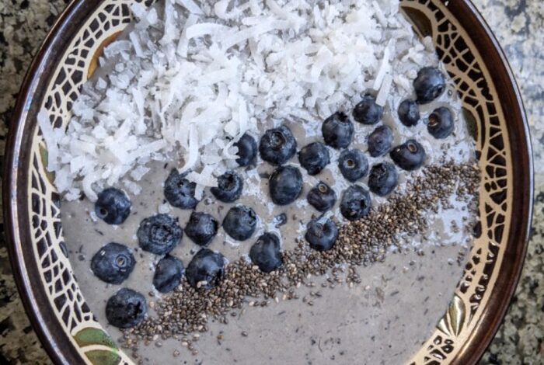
1. What's the actual width across the blueberry at pixel [113, 263]? Answer in mm. Roughly is fine.
15 mm
2. How much distance separates the camera from the blueberry at pixel [113, 263]? Answer in mm. Roughly is fine.
343 mm
